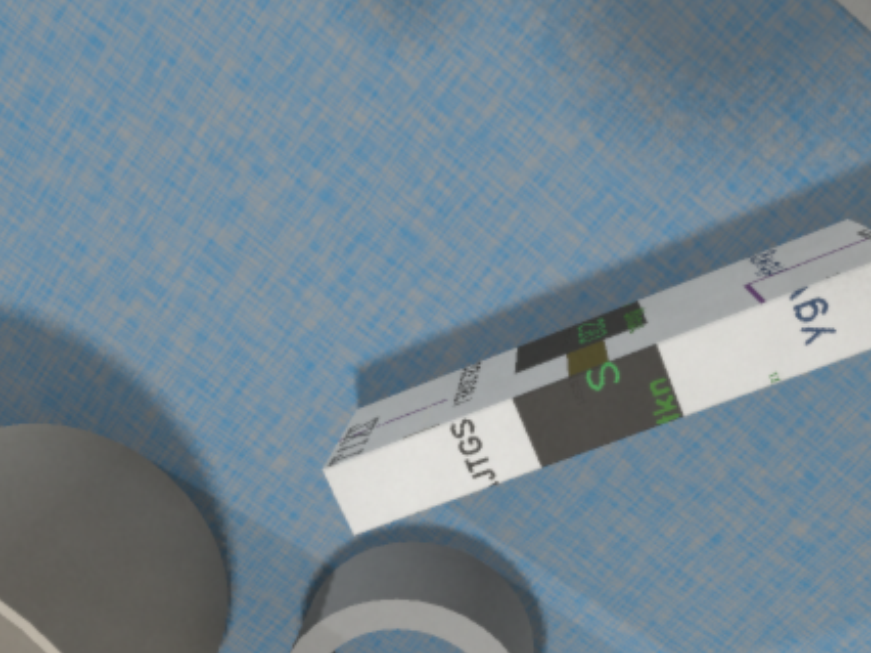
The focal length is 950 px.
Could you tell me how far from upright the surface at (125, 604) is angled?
Approx. 4°
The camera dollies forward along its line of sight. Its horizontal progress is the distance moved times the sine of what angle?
Approx. 15°
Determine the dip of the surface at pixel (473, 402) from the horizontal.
Approx. 89°
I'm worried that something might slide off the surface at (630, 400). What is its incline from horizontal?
Approx. 0°
